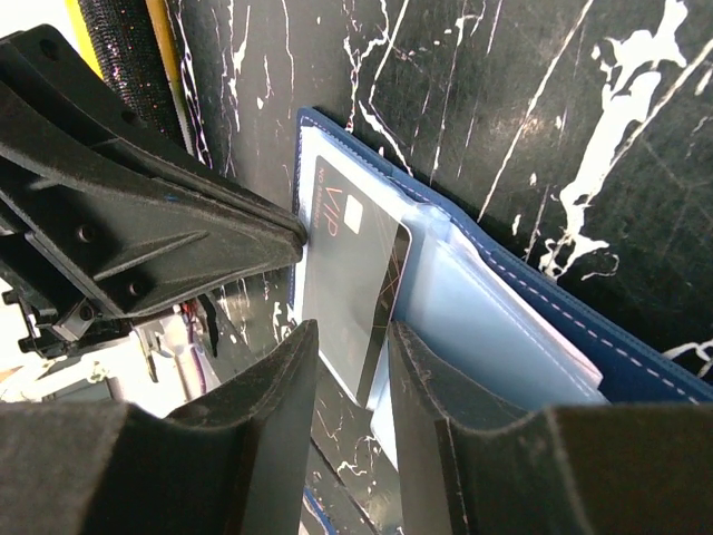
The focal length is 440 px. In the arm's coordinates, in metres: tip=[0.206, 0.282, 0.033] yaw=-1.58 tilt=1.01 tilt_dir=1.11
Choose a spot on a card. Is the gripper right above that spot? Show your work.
Card: at (358, 247)
Spot straight below the gripper: (369, 323)
Offset right in the image ≈ -0.008 m
Offset up in the image ≈ 0.026 m
Image right, in the arm's axes = (cos(yaw), sin(yaw)) = (cos(-1.58), sin(-1.58)) = (-0.009, -1.000)
Image up, in the arm's axes = (-sin(yaw), cos(yaw)) = (1.000, -0.009)
Move = offset right * image right + offset up * image up = -0.008 * (-0.009, -1.000) + 0.026 * (1.000, -0.009) = (0.026, 0.008) m
New position = tip + move = (0.206, 0.282) + (0.026, 0.008) = (0.232, 0.290) m
Distance to move = sqrt(0.026^2 + 0.008^2) = 0.027 m
Lined up (within 0.02 m)? 0.027 >= 0.02, so no
